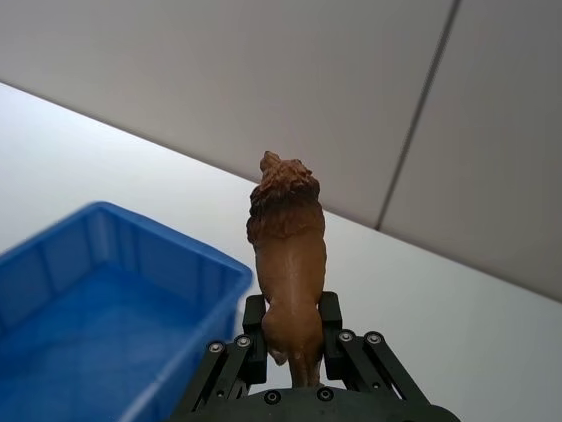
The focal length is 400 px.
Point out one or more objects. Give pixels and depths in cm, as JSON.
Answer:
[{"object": "lion doll", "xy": [287, 242], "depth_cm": 16.4}]

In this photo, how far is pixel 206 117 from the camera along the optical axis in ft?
1.908

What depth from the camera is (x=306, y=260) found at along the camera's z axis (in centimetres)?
16.3

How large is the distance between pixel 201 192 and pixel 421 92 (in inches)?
12.03

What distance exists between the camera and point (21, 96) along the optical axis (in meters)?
0.694

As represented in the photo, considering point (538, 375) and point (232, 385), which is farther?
point (538, 375)

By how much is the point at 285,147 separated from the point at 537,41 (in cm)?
30.3

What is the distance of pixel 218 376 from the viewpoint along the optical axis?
13.8 centimetres

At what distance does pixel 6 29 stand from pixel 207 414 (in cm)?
82.8

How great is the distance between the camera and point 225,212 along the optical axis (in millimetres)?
516

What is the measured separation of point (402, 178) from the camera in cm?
48.7

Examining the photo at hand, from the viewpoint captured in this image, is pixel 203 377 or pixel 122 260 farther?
pixel 122 260

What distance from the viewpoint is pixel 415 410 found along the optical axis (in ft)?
0.348

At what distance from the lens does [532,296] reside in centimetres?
46.3

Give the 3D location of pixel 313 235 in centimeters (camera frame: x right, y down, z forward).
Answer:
(1.4, 1.0, 16.6)

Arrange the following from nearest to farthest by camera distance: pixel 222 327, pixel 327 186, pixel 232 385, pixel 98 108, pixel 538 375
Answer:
1. pixel 232 385
2. pixel 222 327
3. pixel 538 375
4. pixel 327 186
5. pixel 98 108

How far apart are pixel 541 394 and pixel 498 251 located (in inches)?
6.61

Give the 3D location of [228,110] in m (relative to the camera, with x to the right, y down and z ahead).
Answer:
(-0.075, -0.143, 0.558)
